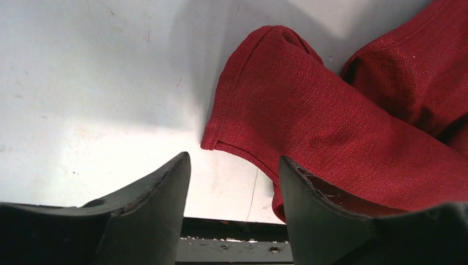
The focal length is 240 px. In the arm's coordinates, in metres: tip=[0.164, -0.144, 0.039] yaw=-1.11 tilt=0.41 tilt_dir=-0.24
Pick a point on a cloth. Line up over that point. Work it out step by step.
Cloth: pixel (371, 127)
Where the gripper would land: (223, 140)
Offset right in the picture ~ 0.082 m
Offset up in the picture ~ 0.021 m
Picture right, in the arm's axes = (cos(yaw), sin(yaw)) = (cos(-1.11), sin(-1.11)) = (0.445, -0.896)
Picture up, in the arm's axes = (-sin(yaw), cos(yaw)) = (0.896, 0.445)
Move = offset right * picture right + offset up * picture up = 0.082 * (0.445, -0.896) + 0.021 * (0.896, 0.445) = (0.055, -0.064) m
Goal = tip + move = (0.164, -0.144) + (0.055, -0.064) = (0.219, -0.208) m
Distance to move = sqrt(0.055**2 + (-0.064)**2) = 0.084 m
Already lined up (within 0.02 m)? 0.084 >= 0.02, so no
